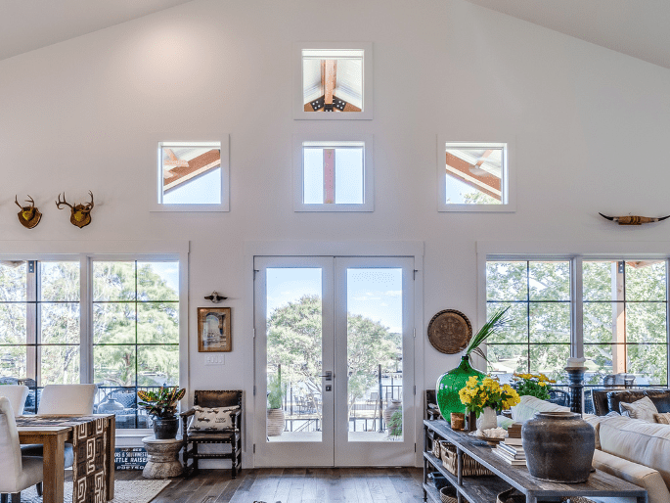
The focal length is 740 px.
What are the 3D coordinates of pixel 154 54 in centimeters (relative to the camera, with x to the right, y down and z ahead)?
(-177, -193, 725)

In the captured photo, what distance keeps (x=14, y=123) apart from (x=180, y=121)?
1.60 meters

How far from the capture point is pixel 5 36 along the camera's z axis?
6.83 meters

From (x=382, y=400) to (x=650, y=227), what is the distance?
3098mm

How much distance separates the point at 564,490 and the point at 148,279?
5.16 m

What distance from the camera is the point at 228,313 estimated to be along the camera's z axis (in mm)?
7113

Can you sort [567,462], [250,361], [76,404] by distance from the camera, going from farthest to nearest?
[250,361] > [76,404] > [567,462]

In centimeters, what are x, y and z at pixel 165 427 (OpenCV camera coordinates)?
(-152, 158, 670)

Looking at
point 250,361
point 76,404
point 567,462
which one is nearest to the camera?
point 567,462

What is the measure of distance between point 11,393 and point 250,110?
331 cm

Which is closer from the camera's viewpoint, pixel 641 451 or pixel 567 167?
pixel 641 451

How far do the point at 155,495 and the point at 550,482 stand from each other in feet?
12.6

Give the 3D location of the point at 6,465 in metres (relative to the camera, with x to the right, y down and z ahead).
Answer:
(-2.06, 1.34, 4.68)

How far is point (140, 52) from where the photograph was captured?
7.25 meters

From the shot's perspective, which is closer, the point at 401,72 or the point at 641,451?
the point at 641,451

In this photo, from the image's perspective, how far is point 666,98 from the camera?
7.25 meters

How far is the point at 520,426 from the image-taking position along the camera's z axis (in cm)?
390

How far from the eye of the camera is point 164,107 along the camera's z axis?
720 centimetres

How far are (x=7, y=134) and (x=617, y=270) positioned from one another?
6.08 m

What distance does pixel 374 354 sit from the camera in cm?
720

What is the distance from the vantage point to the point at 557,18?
7.02 meters

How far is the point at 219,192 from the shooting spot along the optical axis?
721cm
